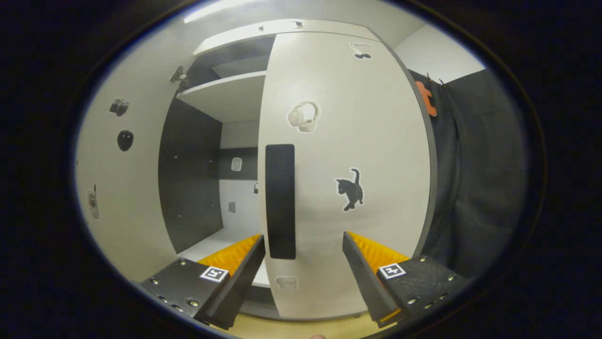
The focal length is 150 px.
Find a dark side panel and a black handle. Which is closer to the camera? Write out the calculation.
Dark side panel: at (188, 178), depth ≈ 30.6 cm
Black handle: at (280, 202), depth ≈ 14.3 cm
Comparison: 14.3 < 30.6
Closer: black handle
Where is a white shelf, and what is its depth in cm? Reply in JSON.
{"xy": [225, 93], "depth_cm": 27.8}
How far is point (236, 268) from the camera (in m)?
0.077
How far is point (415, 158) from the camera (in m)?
0.170
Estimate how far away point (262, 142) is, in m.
0.179
